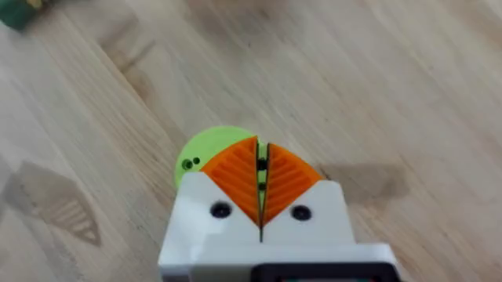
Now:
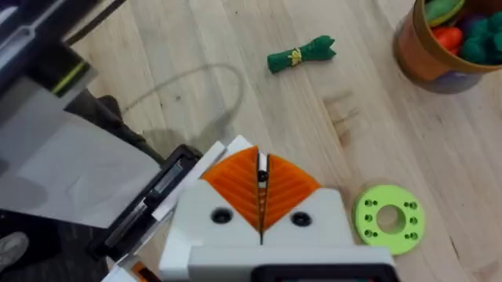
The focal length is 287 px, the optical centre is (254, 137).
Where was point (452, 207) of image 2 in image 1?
[313, 126]
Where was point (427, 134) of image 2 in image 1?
[252, 43]
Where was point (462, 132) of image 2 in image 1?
[297, 25]
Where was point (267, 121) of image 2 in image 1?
[26, 99]
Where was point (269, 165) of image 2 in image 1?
on the gripper
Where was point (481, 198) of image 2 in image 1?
[346, 102]
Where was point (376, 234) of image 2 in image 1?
hidden
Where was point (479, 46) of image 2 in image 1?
out of view
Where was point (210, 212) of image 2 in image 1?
on the gripper
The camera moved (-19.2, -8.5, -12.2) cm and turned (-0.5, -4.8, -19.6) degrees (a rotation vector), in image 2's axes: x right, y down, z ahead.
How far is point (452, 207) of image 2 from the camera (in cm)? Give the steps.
Same point in image 1: (313, 126)
Lens distortion: small
Without the rotation = (313, 126) rotated by (0.5, 4.8, 19.6) degrees = (339, 148)
Shift in x = 339 - 452 = -113 px
Pixels from centre = 339 - 254 = 85 px
Depth = (focal length * move right - pixels from centre * move ahead) / shift = (287 * (-19.2) - 85 * (-12.2)) / (-113) = (-5510.4 - (-1037)) / (-113) = -4473.4 / (-113) = 39.6 cm
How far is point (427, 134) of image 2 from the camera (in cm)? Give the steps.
Same point in image 1: (252, 43)
Lens distortion: small
Without the rotation = (252, 43) rotated by (0.5, 4.8, 19.6) degrees = (308, 48)
Shift in x = 308 - 427 = -119 px
Pixels from centre = 308 - 254 = 54 px
Depth = (focal length * move right - pixels from centre * move ahead) / shift = (287 * (-19.2) - 54 * (-12.2)) / (-119) = (-5510.4 - (-658.8)) / (-119) = -4851.6 / (-119) = 40.8 cm
